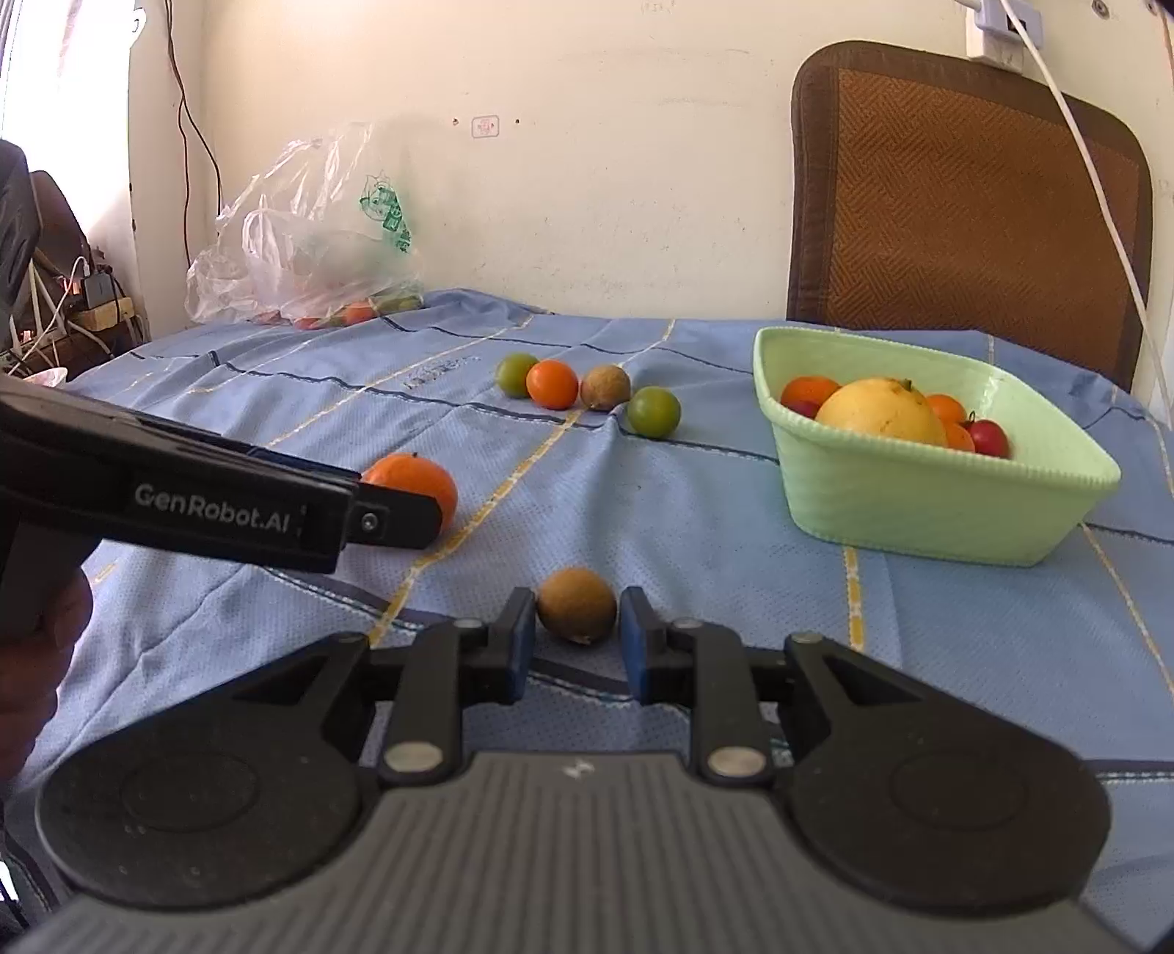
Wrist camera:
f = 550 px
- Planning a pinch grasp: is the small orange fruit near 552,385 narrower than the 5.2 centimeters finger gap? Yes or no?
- Yes
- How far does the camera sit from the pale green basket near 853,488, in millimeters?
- 179 millimeters
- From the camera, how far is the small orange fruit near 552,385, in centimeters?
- 31.5 centimeters
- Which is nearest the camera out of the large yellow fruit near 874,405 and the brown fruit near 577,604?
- The brown fruit
